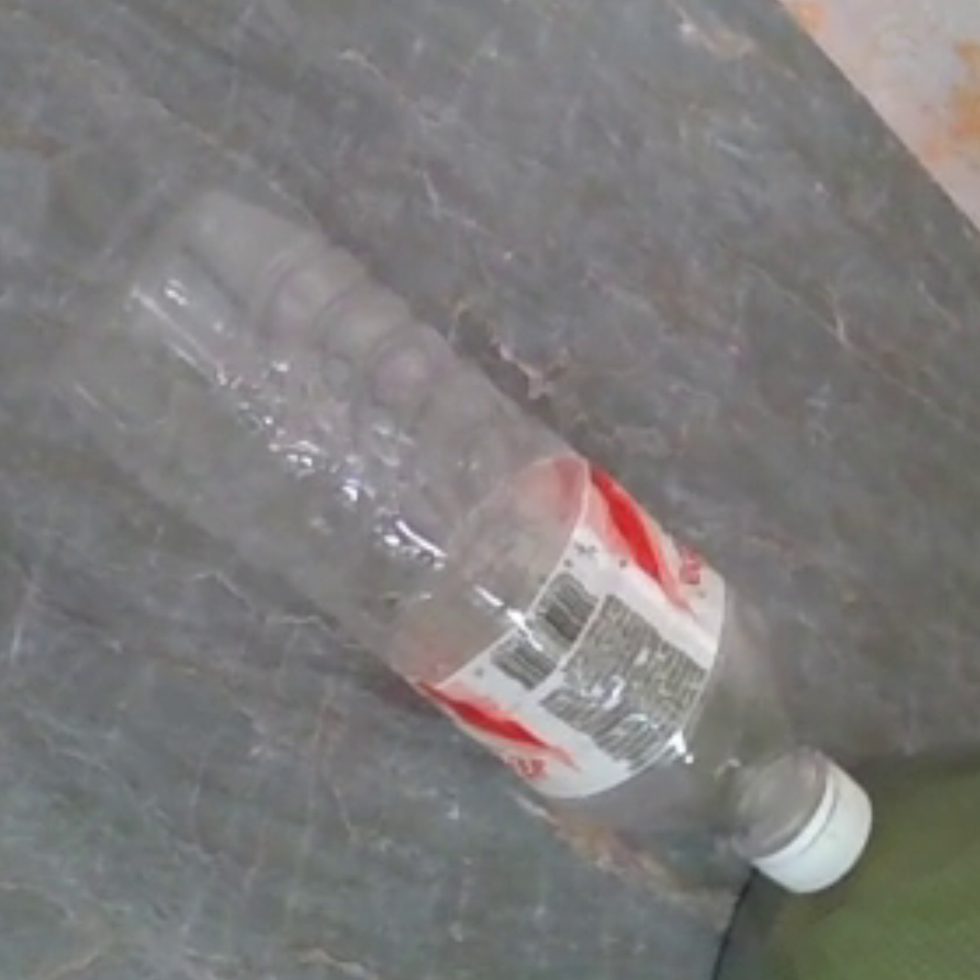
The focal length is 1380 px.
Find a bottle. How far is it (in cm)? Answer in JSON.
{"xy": [250, 376], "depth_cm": 28.1}
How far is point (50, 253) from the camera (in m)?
0.33
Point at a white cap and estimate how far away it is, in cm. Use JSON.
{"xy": [820, 855], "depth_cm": 33.5}
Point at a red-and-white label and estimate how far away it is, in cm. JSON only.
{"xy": [600, 673], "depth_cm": 29.7}
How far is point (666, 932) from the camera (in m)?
0.36
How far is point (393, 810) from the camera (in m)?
0.33
